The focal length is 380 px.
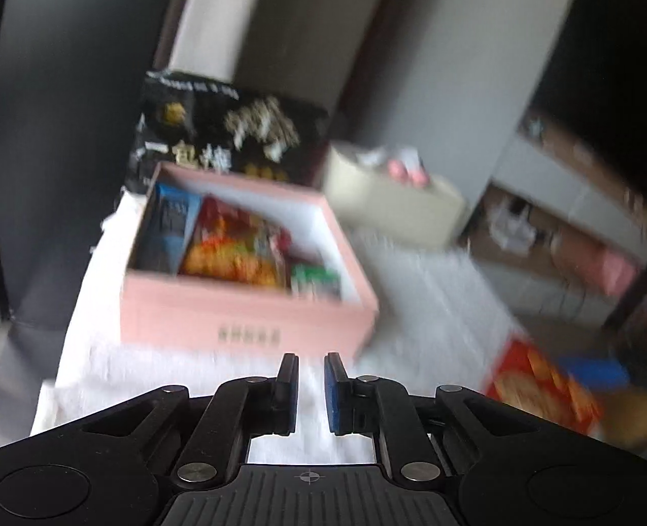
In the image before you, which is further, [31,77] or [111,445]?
[31,77]

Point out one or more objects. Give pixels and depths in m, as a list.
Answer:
- blue packet (172,229): 0.311 m

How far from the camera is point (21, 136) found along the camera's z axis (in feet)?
1.620

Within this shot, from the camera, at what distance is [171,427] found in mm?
73

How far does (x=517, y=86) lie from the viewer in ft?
3.471

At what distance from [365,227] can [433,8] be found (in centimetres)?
84.5

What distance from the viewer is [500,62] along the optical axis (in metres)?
1.003

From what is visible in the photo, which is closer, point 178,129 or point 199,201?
point 199,201

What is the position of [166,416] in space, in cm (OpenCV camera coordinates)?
(-3.4, 3.3, 7.3)

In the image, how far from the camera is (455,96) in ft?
3.486

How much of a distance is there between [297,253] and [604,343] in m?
2.406

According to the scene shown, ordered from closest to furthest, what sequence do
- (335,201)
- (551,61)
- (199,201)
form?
(199,201)
(335,201)
(551,61)

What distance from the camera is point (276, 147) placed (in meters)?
0.471

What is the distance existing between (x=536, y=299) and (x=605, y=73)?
118.3cm

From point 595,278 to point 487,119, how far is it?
1.590 metres

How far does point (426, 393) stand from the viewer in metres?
0.334

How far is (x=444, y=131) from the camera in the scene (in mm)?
1126

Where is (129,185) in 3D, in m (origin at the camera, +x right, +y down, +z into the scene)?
(-0.243, -0.099, 0.427)
